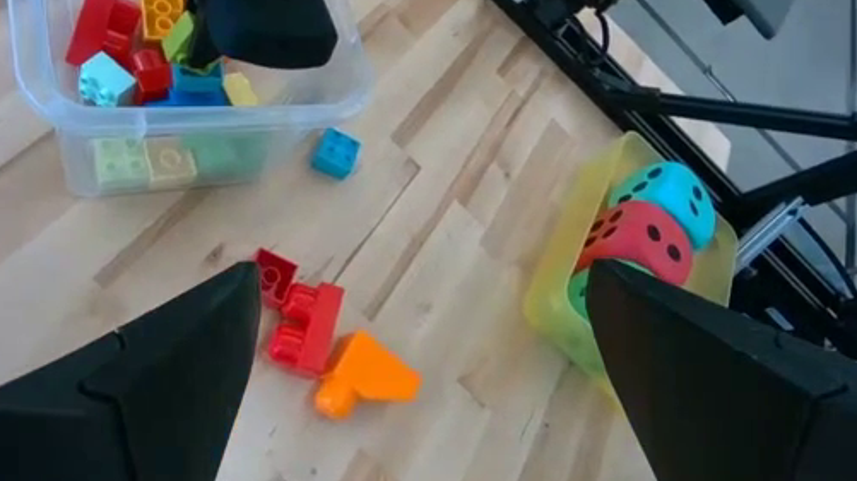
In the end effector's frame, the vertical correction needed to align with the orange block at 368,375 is 21cm down.
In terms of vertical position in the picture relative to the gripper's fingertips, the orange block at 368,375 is further down.
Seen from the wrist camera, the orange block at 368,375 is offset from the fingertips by 2cm left.
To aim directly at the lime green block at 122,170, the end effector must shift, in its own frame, down.
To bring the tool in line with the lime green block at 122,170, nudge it left.
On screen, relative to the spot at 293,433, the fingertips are higher.
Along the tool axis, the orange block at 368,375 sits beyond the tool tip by 23cm.
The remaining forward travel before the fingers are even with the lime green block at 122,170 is 26cm.
